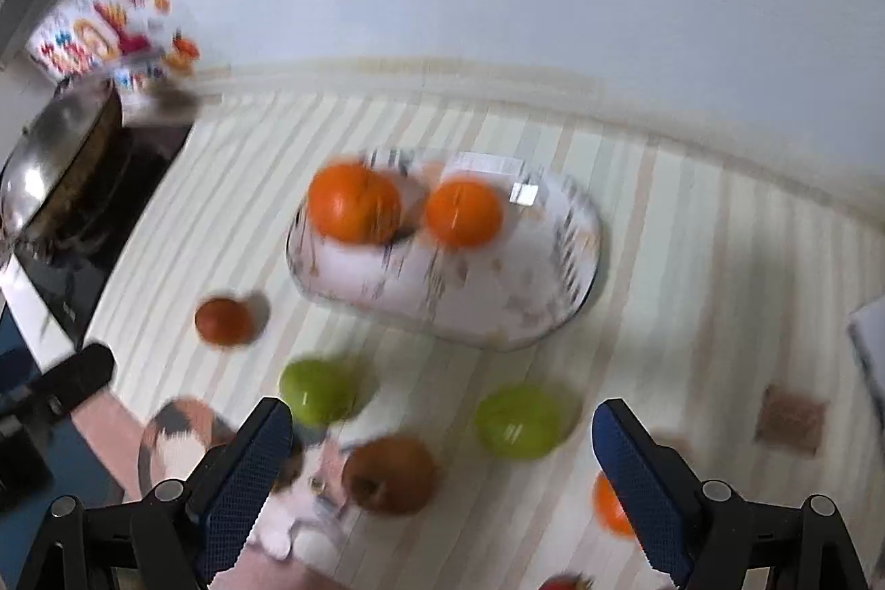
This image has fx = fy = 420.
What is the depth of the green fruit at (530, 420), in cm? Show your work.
Physical size: about 5.5 cm
Edge pixels: (477, 431), (561, 415)
Size in the image = sqrt((561 - 477)^2 + (431 - 415)^2) = 86 px
Distance from the camera = focal length * physical size / size in the image = 420 * 5.5 / 86 = 26.9 cm
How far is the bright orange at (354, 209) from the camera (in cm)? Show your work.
Physical size: about 6.6 cm
Edge pixels: (354, 161), (354, 243)
Size in the image = 243 - 161 = 82 px
Distance from the camera = focal length * physical size / size in the image = 420 * 6.6 / 82 = 33.8 cm
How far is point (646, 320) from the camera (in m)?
0.299
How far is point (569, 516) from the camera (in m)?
0.258
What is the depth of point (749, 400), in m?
0.253
